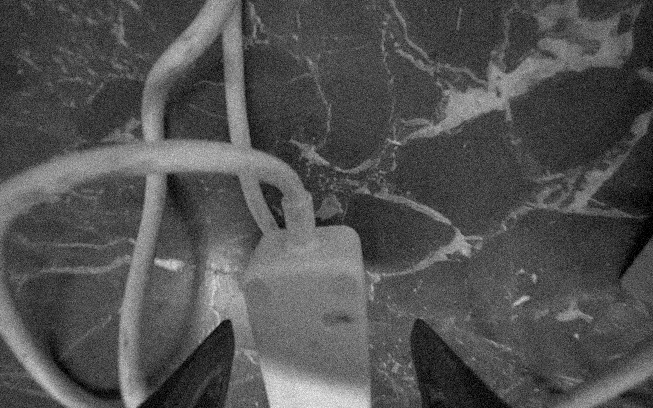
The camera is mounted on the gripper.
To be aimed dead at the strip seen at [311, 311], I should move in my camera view up.
